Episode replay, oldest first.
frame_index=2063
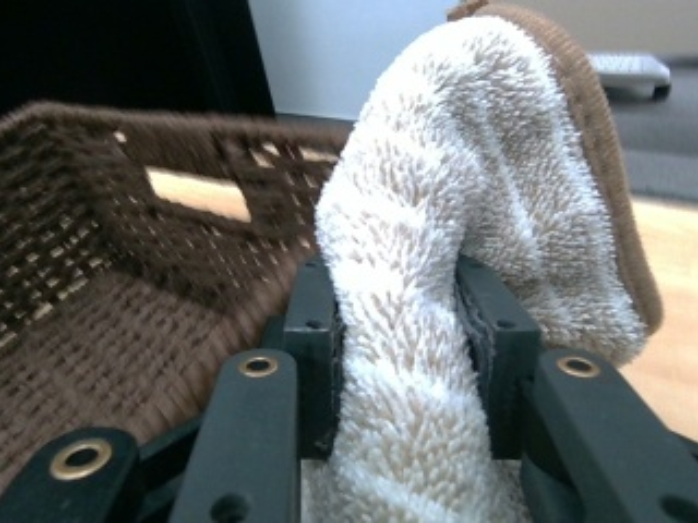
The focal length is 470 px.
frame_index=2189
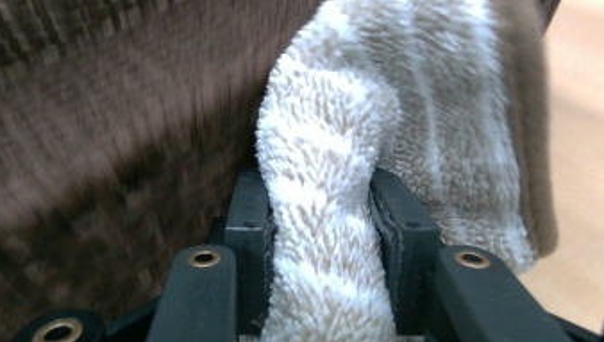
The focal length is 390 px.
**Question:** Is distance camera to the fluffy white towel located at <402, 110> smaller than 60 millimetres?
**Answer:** no

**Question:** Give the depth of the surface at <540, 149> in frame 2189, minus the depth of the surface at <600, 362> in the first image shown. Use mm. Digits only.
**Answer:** 22

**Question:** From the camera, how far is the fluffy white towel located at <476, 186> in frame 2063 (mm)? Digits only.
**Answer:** 93

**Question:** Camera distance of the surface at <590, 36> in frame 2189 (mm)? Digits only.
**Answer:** 289

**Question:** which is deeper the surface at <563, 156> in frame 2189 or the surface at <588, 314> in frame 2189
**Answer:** surface at <563, 156> in frame 2189

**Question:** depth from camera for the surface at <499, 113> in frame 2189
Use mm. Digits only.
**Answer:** 91

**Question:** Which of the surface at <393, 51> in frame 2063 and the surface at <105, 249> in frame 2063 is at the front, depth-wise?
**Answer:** surface at <105, 249> in frame 2063

